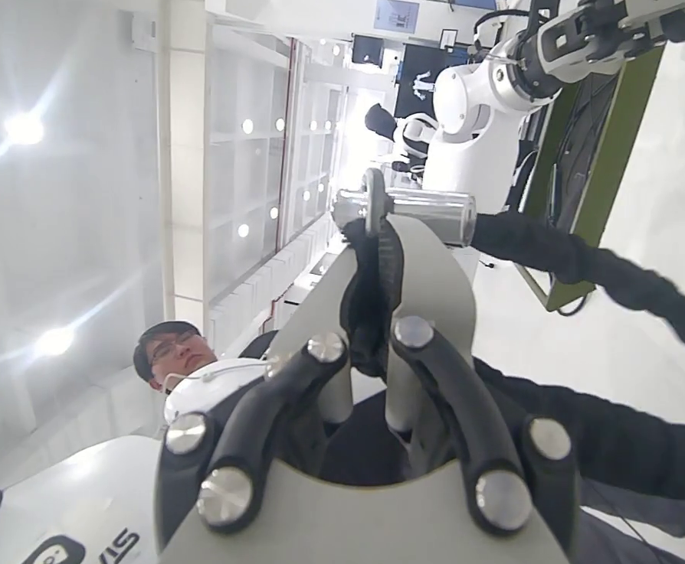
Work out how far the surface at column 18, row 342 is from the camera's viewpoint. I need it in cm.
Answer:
~394.8 cm.
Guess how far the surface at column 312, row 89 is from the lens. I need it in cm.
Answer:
~679.7 cm.
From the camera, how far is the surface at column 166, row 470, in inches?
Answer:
~2.8 in.
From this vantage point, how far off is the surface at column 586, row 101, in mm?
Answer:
~773 mm.
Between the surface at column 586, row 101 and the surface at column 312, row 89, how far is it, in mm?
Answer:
~6949 mm.
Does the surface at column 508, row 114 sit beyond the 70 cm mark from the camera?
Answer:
Nope.
